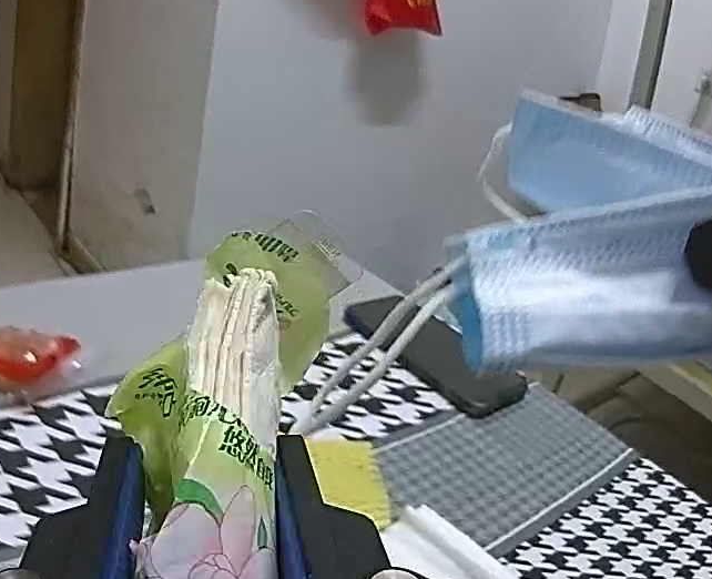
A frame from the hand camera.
The 3D distance between the spot at pixel (356,108) and the spot at pixel (505,468) comes to 1.3 meters.
The 3D distance between the spot at pixel (151,68) and the spot at pixel (563,98) comes to 1.4 meters.
The 3D distance between the spot at pixel (140,335) and the spot at pixel (112,82) comes to 1.5 meters.
Relative to the camera, the spot at pixel (151,68) sits at a depth of 1.6 meters.
The range from the camera to the spot at pixel (563,98) is 2.3 meters.
The spot at pixel (356,108) lies at roughly 1.7 meters from the camera.
